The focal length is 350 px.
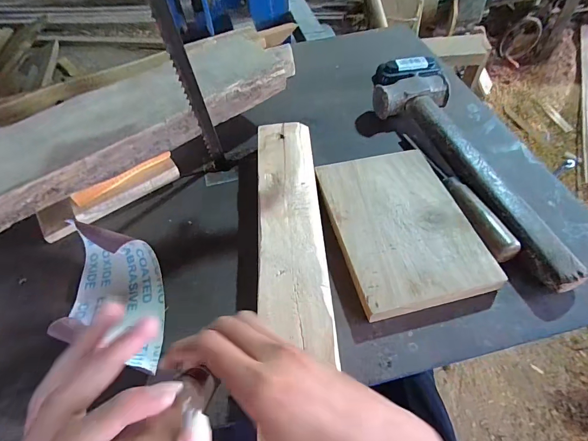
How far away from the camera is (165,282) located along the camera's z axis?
38.2cm

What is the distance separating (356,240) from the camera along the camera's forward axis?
1.261ft

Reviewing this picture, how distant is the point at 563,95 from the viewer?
1.693m

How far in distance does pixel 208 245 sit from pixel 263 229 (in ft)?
0.258

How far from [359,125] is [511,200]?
23.7cm

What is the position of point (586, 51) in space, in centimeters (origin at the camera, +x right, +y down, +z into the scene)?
(155.6, -90.1, 186.0)

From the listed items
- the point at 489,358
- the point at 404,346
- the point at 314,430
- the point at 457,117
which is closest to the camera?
the point at 314,430

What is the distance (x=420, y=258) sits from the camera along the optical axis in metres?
0.368

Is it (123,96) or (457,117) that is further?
(457,117)

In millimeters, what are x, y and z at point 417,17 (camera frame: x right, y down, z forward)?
(414, -680, 1168)

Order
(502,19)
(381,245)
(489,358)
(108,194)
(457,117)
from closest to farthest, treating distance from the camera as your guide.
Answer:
(381,245) → (108,194) → (457,117) → (489,358) → (502,19)

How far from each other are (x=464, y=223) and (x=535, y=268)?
0.079 metres

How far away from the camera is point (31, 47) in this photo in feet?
5.780

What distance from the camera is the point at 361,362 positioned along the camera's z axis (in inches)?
12.98

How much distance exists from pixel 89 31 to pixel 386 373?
2516 millimetres

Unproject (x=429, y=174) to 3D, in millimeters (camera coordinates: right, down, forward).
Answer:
(170, -58, 439)

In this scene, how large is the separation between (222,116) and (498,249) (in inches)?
14.62

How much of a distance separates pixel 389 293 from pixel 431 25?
136.5 cm

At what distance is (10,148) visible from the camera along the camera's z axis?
397 millimetres

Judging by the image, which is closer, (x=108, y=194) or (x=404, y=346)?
(x=404, y=346)

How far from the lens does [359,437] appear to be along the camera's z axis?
0.609ft

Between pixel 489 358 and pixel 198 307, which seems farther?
pixel 489 358

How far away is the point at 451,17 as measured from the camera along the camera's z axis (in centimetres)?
128.1
